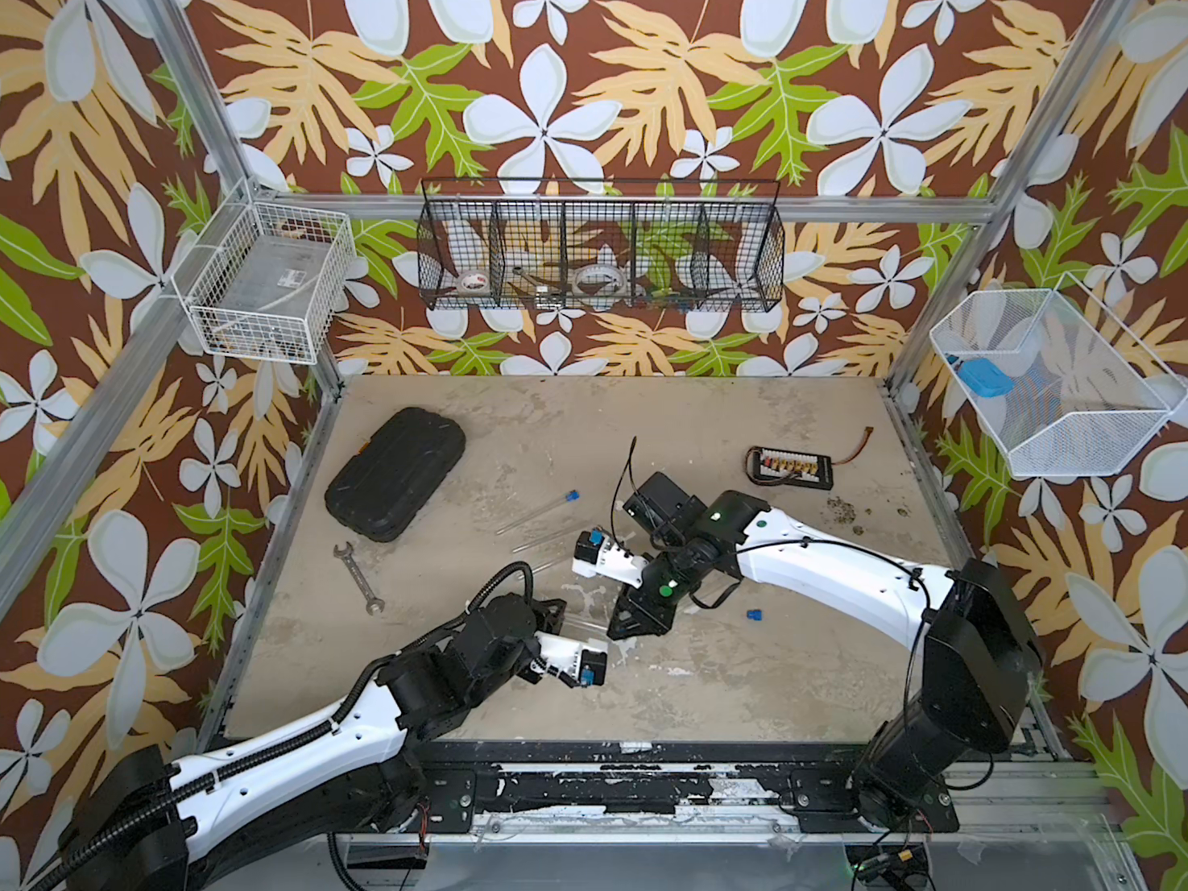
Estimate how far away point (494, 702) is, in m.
0.837
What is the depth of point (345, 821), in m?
0.612
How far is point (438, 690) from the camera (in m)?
0.592
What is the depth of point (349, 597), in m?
0.935
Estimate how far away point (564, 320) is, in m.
1.159
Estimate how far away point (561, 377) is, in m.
1.250
